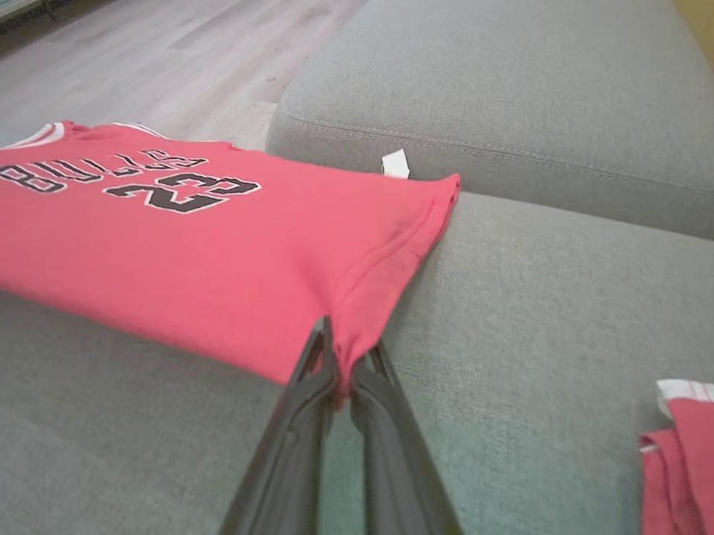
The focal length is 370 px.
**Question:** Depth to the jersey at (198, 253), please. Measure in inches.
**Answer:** That's 7.4 in.

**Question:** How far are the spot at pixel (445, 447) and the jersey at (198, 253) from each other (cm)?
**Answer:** Roughly 15.2 cm.

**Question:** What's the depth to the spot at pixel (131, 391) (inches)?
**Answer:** The camera is 6.7 in from the spot at pixel (131, 391).

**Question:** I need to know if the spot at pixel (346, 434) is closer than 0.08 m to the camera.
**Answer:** nope

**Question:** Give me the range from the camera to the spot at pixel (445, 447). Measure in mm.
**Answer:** Depth: 156 mm.

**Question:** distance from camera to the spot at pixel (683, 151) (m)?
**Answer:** Estimated at 0.370 m.

